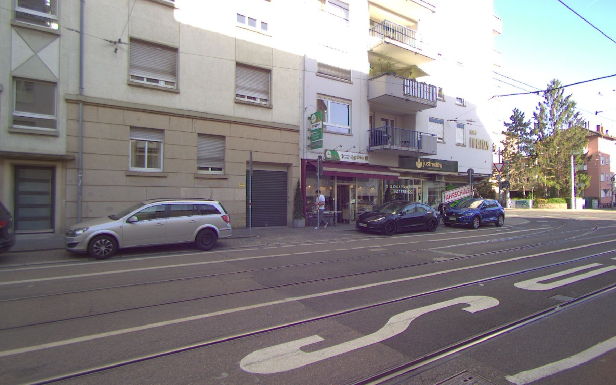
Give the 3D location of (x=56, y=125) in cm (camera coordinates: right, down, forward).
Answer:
(-851, -216, 1154)

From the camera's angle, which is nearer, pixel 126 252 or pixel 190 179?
pixel 126 252

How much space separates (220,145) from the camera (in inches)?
578

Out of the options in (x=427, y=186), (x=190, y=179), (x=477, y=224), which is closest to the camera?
(x=190, y=179)

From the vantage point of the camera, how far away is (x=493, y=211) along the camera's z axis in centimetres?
1880

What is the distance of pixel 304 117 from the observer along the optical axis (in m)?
16.8

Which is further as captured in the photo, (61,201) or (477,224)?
(477,224)

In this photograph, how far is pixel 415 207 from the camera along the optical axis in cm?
1671

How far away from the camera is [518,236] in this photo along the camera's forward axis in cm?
1217

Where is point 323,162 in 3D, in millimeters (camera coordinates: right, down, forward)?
(816, -1503, 17363)

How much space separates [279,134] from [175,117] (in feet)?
15.3

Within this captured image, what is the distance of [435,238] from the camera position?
477 inches

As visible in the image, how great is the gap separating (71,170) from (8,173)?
168 cm

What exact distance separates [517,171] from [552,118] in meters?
9.42

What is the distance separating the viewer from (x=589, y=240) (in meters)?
11.1

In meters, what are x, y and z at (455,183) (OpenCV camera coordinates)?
(11.58, -0.72, 26.26)

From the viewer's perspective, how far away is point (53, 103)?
37.8 feet

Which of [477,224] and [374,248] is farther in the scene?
[477,224]

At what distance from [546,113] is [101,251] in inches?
2641

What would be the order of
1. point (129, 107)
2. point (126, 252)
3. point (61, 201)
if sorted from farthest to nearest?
point (129, 107) → point (61, 201) → point (126, 252)

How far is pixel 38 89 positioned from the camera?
13446mm

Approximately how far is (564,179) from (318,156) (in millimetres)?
57774

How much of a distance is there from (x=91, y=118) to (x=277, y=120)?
24.4 ft
